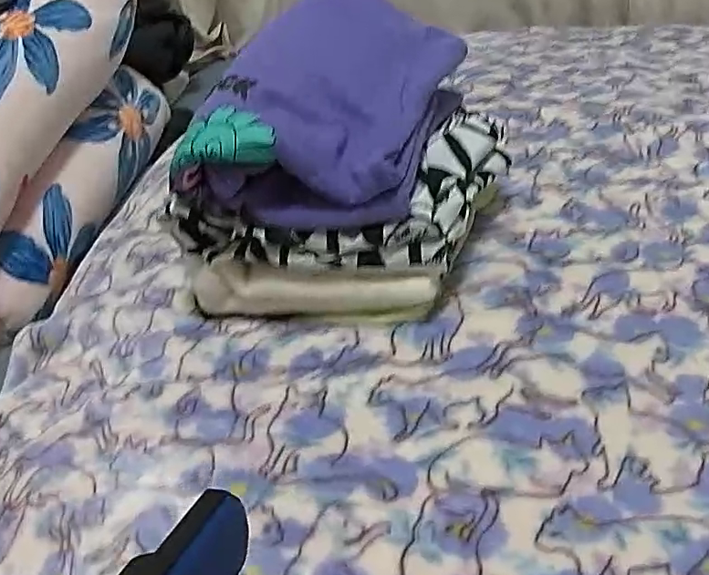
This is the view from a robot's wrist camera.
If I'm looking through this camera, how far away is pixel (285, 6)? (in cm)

135.7 cm.

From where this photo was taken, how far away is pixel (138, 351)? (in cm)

56.3 cm.

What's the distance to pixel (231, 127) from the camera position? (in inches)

17.6 in.

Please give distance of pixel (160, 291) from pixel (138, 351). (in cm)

9.6 cm.

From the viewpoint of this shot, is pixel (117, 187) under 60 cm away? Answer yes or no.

No.

